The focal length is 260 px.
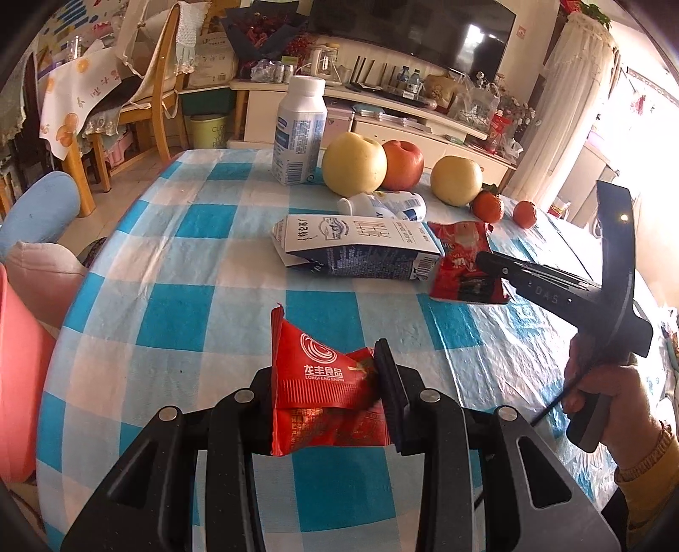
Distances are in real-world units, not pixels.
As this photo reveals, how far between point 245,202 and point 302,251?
0.119m

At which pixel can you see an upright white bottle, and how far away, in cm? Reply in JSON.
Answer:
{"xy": [299, 131], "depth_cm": 25.1}

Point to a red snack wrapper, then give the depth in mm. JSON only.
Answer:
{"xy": [316, 382], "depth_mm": 86}

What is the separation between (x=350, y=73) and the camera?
1155 mm

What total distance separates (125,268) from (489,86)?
5.900 feet

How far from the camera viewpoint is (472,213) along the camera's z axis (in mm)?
363

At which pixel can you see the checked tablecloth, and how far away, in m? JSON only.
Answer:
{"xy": [169, 263], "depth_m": 0.189}

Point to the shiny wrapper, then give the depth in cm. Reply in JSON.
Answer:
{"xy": [460, 250], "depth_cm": 22.9}

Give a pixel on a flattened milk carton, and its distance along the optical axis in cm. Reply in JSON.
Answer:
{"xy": [356, 250], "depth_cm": 20.4}

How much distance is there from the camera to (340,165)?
0.885 ft

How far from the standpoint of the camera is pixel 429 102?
1180mm

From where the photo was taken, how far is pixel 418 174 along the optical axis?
1.077ft

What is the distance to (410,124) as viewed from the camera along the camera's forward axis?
1.217 metres

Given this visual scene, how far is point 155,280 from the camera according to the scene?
174 mm

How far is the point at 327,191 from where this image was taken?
1.015ft

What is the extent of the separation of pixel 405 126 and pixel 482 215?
44.80 inches

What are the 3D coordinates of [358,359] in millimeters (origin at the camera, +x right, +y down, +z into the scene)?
(8, 34, 111)

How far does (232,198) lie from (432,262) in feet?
0.724

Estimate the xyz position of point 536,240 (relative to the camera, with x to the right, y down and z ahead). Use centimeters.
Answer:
(35.7, -7.5, 37.7)

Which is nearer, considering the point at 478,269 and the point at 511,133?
the point at 478,269

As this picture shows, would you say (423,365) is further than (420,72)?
No
